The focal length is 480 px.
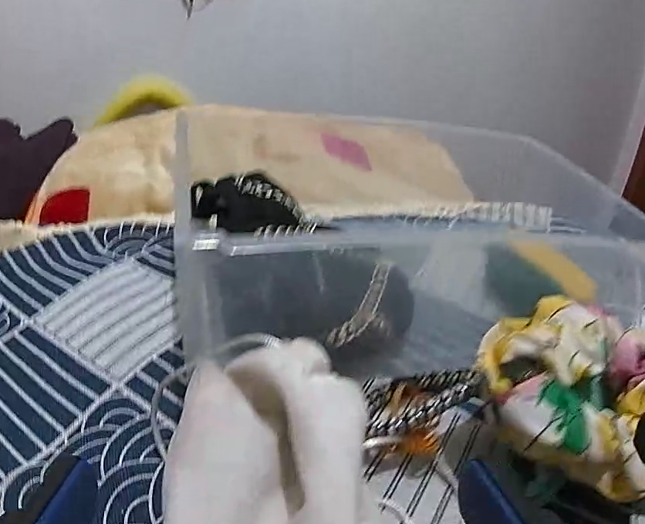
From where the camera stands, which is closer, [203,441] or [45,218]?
[203,441]

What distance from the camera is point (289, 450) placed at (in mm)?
114

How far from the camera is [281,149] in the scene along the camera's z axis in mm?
293

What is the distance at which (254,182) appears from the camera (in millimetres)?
218

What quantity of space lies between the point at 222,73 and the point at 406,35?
2.078 feet

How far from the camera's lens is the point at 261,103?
1.493 meters

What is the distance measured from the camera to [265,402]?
4.66 inches

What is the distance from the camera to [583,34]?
5.353ft

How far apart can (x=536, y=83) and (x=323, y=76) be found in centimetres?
89.6

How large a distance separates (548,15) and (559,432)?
1.965m

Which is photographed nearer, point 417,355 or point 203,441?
point 203,441

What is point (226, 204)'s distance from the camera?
0.213 meters

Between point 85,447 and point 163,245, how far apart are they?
0.502 feet

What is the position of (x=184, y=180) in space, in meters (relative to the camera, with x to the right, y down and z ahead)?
(-0.052, -0.032, 0.174)

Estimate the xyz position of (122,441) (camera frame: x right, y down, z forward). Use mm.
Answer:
(-75, 66, 157)

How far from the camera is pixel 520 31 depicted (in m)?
1.570

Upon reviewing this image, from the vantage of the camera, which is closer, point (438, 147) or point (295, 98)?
point (438, 147)

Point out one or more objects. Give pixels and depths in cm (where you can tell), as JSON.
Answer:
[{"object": "clear plastic storage bin", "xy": [433, 234]}, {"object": "black patterned cloth", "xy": [247, 203], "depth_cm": 20.9}, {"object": "white drawstring pouch", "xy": [270, 488], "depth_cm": 10.8}]
